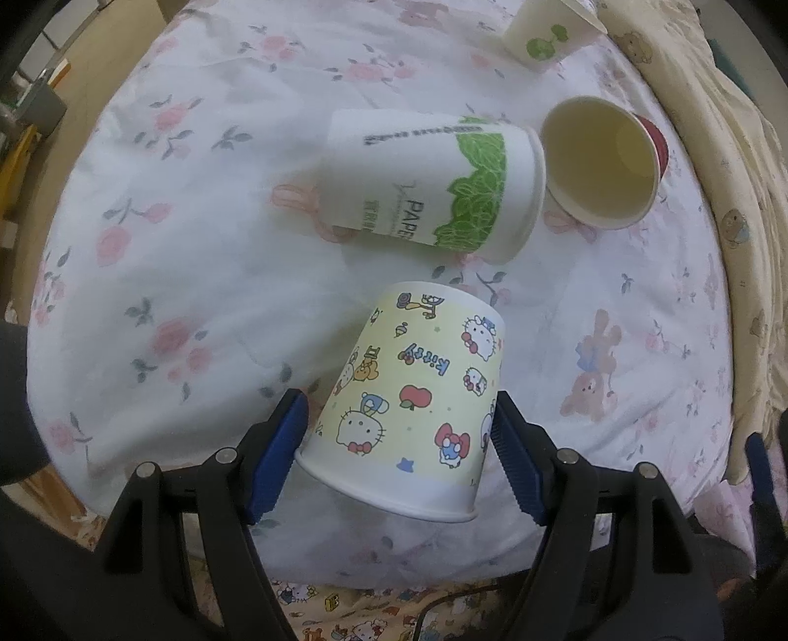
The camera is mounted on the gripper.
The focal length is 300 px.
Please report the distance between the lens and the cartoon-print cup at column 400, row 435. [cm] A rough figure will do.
~8 centimeters.
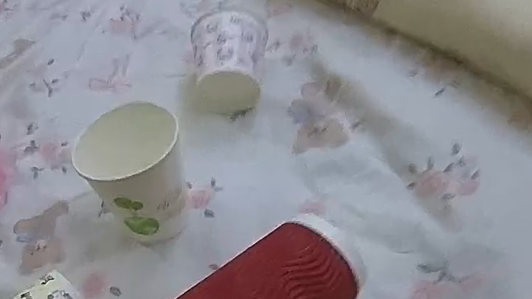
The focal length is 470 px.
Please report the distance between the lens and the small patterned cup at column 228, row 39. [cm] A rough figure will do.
~36 centimeters.
